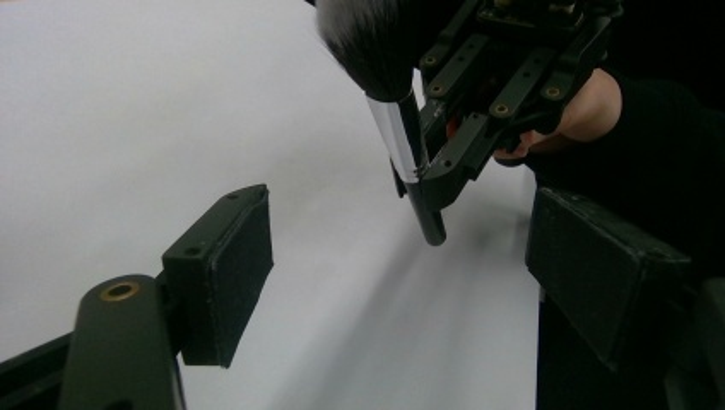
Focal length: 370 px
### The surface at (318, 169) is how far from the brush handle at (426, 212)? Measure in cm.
About 16.6 cm.

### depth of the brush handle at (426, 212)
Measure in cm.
About 15.9 cm.

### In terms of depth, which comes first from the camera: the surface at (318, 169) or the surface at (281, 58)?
The surface at (318, 169).

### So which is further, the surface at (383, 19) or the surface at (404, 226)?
The surface at (404, 226).

